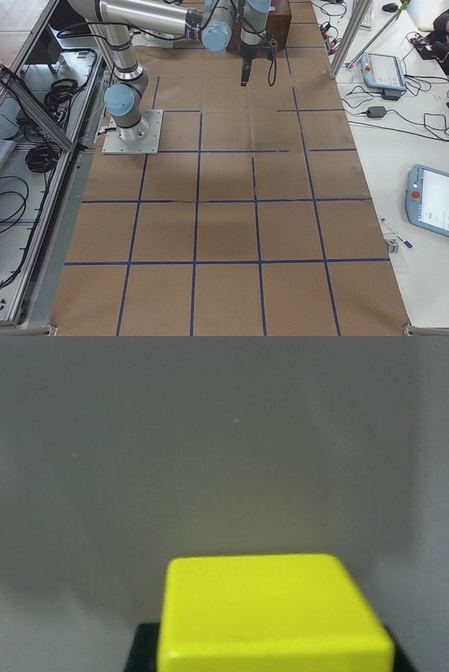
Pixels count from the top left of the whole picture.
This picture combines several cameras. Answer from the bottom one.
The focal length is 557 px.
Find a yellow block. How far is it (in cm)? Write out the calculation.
Position in the image: (269, 648)
Opposite edges: (156, 657), (395, 657)
Apparent size = 395 - 156 = 239 px
Real size ≈ 5.0 cm
Distance from the camera = focal length × real size / apparent size = 557 × 5.0 / 239 = 11.7 cm
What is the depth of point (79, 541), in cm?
15.9
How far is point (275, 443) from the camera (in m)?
0.154
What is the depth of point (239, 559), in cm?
15.7
